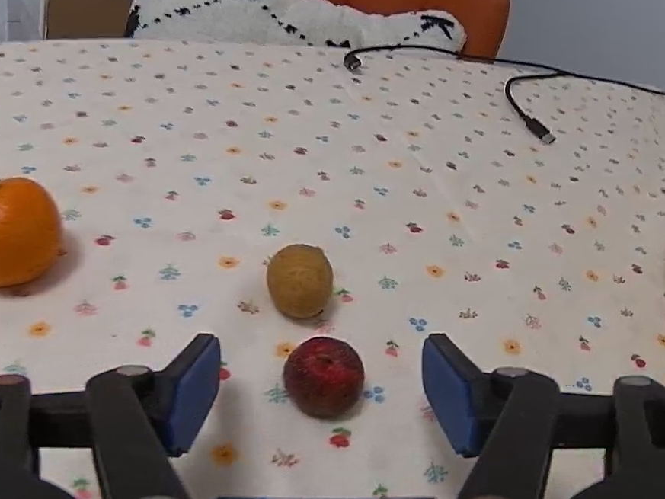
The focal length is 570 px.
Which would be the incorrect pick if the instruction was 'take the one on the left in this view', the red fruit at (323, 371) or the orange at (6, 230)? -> The red fruit.
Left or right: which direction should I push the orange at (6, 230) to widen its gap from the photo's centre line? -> Left.
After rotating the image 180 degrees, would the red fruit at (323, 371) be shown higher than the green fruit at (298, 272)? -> Yes.
